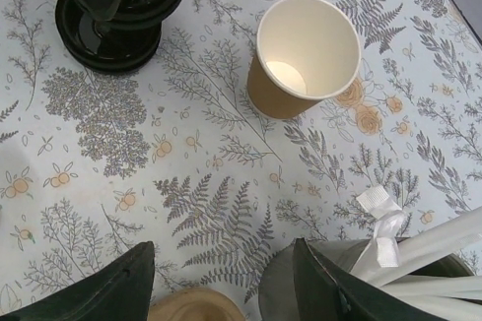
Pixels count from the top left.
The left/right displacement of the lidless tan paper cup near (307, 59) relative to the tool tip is eight centimetres to the right.
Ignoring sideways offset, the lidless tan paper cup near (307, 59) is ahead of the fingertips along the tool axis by twenty-seven centimetres.
